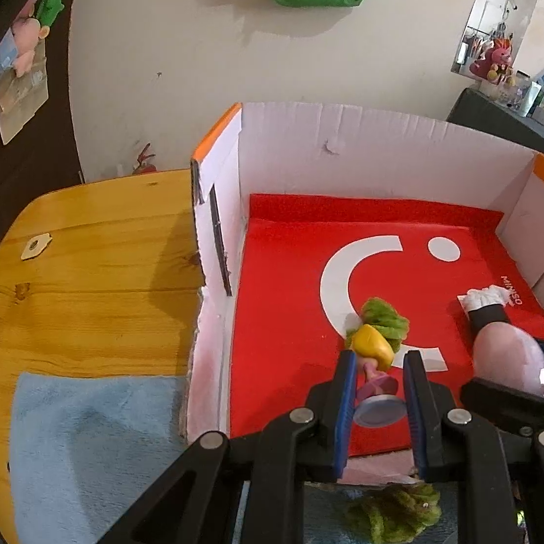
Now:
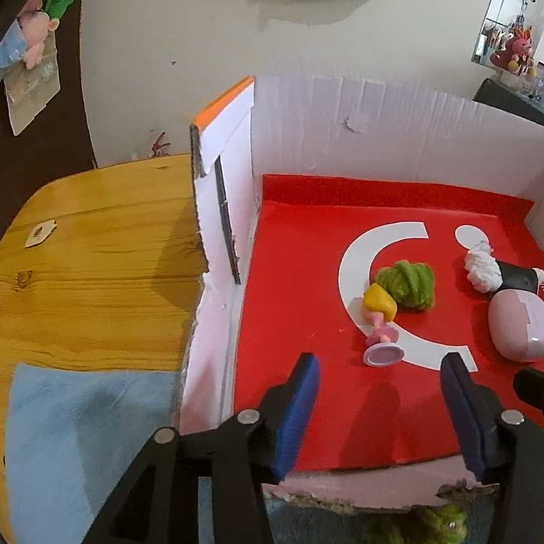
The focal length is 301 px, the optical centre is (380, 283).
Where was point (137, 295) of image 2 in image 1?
[135, 307]
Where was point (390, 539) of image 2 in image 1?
[370, 518]
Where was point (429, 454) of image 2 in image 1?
[404, 444]
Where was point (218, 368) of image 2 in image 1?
[215, 373]
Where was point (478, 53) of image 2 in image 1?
[459, 61]
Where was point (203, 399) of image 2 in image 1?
[204, 400]
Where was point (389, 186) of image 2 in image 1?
[366, 203]
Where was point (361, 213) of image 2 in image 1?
[340, 229]
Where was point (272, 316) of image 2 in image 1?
[261, 324]
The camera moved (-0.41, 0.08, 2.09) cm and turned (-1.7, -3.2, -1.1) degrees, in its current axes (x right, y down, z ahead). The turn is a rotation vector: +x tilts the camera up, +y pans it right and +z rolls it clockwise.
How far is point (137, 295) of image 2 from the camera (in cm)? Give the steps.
Same point in image 1: (135, 307)
Lens distortion: too large to triangulate
Depth by eye ≈ 15.9 cm
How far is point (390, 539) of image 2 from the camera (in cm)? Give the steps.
Same point in image 1: (370, 518)
Lens distortion: too large to triangulate
Depth by eye ≈ 8.7 cm
